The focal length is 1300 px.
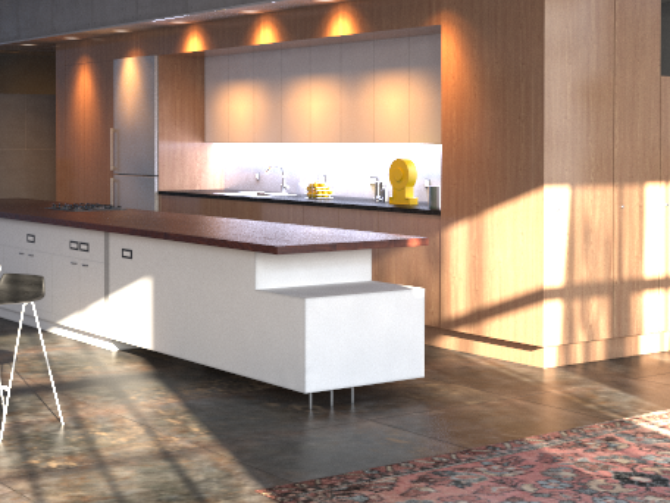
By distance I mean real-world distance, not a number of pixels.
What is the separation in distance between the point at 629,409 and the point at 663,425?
524mm

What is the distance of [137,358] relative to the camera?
945 centimetres

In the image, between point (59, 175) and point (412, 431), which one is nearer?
point (412, 431)

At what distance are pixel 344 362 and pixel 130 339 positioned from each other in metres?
2.24

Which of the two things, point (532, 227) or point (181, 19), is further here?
point (181, 19)

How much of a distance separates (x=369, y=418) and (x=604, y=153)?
2.95 m

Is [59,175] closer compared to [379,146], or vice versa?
[379,146]

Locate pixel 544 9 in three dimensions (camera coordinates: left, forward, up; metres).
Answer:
(-1.42, 8.78, 1.64)

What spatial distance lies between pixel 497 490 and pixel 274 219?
602cm

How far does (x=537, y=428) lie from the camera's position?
721 cm

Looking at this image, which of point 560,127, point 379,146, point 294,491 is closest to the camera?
point 294,491

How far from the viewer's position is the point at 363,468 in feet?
20.8

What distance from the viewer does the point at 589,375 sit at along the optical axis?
28.8 ft

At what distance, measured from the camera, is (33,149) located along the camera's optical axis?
53.8 feet

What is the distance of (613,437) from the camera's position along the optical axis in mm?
6933

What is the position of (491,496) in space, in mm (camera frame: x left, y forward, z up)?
(-690, 5831, -1074)

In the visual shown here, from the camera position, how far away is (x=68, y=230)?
10184mm

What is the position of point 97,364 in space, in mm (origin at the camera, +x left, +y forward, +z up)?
(1668, 9200, -786)

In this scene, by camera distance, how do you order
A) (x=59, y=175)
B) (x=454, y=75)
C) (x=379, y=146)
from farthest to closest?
(x=59, y=175) > (x=379, y=146) > (x=454, y=75)

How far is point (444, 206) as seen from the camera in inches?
383

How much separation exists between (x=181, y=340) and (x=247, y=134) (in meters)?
4.54

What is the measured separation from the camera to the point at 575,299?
9.14 metres

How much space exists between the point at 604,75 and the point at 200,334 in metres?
3.36
